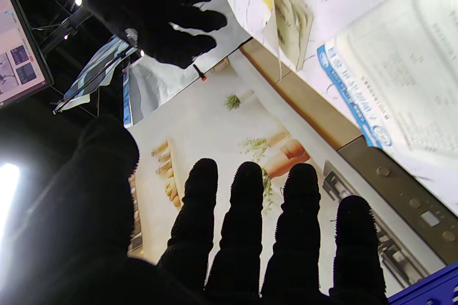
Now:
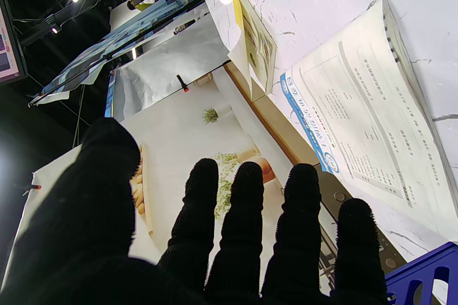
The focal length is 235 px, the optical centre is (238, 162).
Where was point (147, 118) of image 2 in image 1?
[167, 112]
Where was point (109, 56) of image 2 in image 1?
[123, 54]
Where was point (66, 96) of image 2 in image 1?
[87, 99]
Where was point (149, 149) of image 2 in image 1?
[175, 142]
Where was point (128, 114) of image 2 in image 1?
[146, 111]
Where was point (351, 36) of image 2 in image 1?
out of view
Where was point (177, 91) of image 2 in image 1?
[194, 82]
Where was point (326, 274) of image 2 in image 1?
hidden
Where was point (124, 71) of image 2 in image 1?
[136, 68]
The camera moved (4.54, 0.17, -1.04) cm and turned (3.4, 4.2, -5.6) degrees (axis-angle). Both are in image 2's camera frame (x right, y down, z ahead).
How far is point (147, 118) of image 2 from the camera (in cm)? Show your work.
Same point in image 1: (167, 112)
Lens distortion: small
With the camera's turn undone = (167, 112) rotated by (-3.4, -4.2, 5.6) degrees = (153, 118)
Parallax in x = 153 - 147 = 6 px, too small to triangulate
Depth ≈ 117.2 cm
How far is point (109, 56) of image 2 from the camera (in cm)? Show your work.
Same point in image 1: (123, 54)
Lens distortion: small
With the camera's turn undone = (123, 54) rotated by (-3.4, -4.2, 5.6) degrees = (115, 55)
Parallax in x = 115 - 109 = 6 px, too small to triangulate
Depth ≈ 146.5 cm
